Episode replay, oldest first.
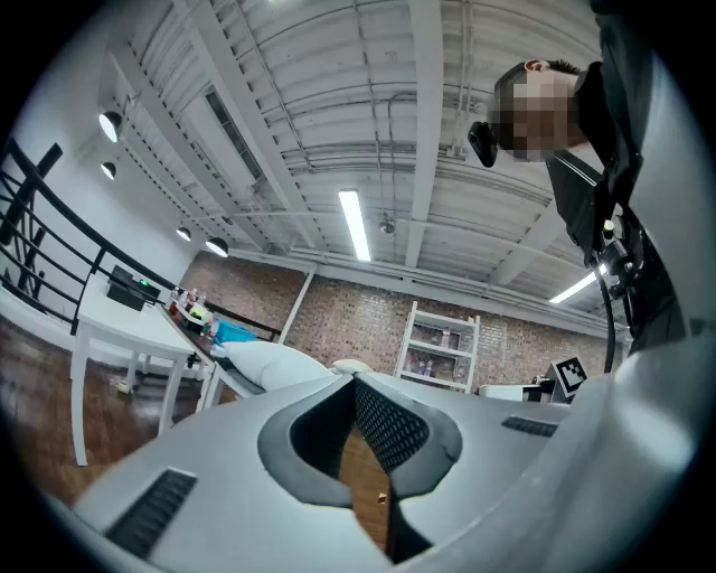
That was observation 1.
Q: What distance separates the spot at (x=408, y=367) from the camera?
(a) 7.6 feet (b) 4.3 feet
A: a
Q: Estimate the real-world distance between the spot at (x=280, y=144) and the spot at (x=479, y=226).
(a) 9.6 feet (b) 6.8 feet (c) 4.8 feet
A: a
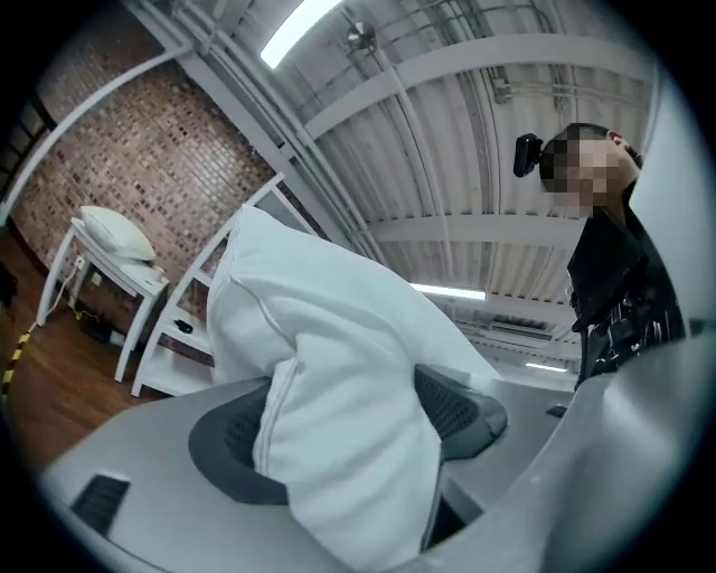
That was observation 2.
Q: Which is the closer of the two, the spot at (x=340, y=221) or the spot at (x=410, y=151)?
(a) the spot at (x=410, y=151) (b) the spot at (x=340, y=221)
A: a
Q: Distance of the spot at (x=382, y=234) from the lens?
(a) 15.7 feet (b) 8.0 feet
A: b
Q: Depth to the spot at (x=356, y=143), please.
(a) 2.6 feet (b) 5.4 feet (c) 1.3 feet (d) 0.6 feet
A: b
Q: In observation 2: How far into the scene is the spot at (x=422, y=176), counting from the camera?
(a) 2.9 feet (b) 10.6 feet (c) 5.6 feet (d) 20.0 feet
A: c
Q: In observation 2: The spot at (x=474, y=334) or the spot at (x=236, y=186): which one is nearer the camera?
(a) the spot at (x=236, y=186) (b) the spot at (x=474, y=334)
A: a
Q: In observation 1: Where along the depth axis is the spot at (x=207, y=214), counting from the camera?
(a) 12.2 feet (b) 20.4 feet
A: a
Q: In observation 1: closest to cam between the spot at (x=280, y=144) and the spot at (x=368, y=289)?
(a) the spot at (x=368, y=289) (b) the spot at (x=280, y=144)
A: b
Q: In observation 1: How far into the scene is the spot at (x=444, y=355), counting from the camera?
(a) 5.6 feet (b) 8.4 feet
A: b
